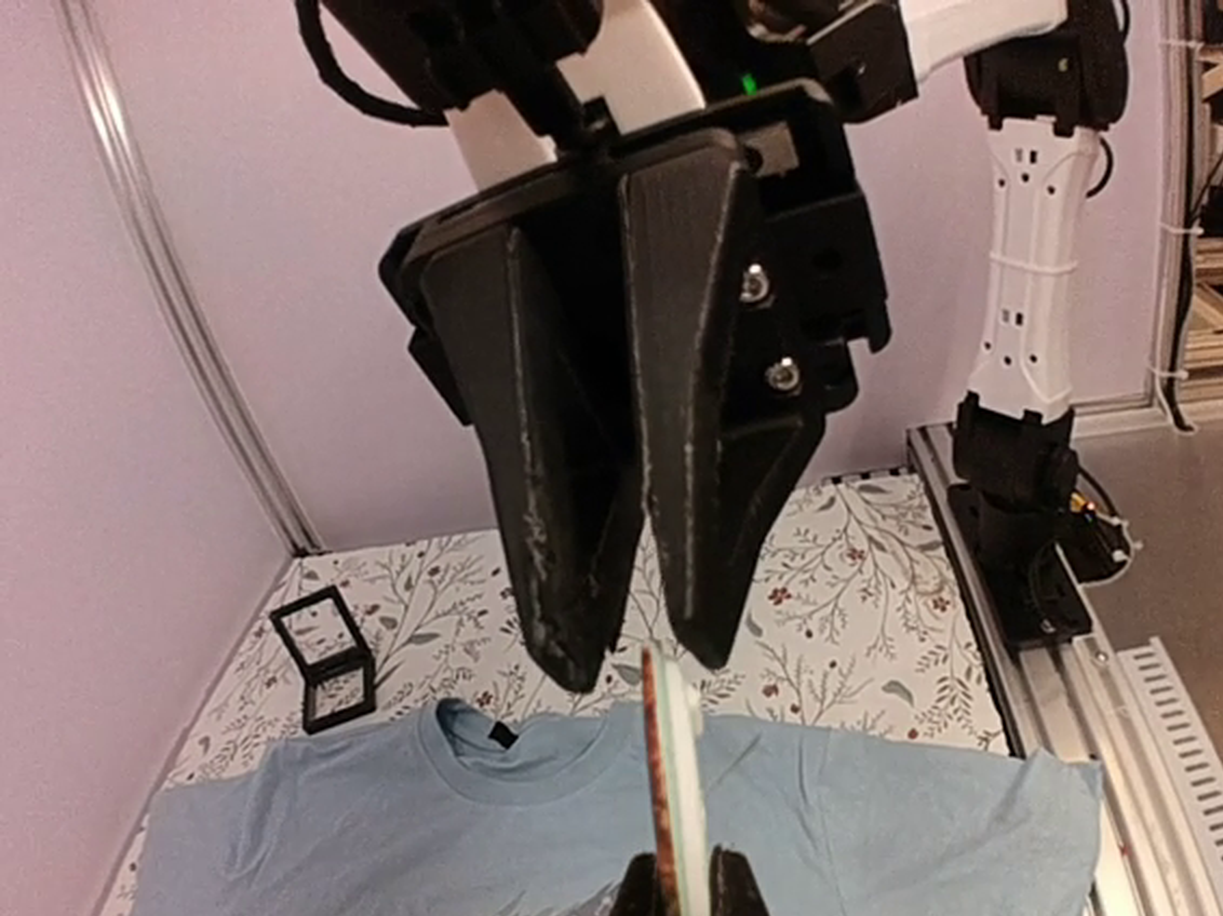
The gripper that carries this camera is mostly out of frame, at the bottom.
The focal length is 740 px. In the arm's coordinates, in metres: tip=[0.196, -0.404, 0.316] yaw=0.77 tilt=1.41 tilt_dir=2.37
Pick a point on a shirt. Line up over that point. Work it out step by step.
Shirt: at (411, 876)
Where the gripper would land: (687, 881)
Error right in the image ≈ -0.249 m
Error up in the image ≈ 0.163 m
Image right, in the arm's axes = (cos(yaw), sin(yaw)) = (cos(0.77), sin(0.77)) = (0.718, 0.696)
Image up, in the arm's axes = (-sin(yaw), cos(yaw)) = (-0.696, 0.718)
Move = error right × image right + error up × image up = -0.249 × (0.718, 0.696) + 0.163 × (-0.696, 0.718) = (-0.292, -0.056) m
Target = tip + move = (0.196, -0.404) + (-0.292, -0.056) = (-0.096, -0.460) m
Distance to move = √((-0.292)² + (-0.056)²) = 0.297 m
Already lined up (within 0.02 m)? 0.297 ≥ 0.02, so no
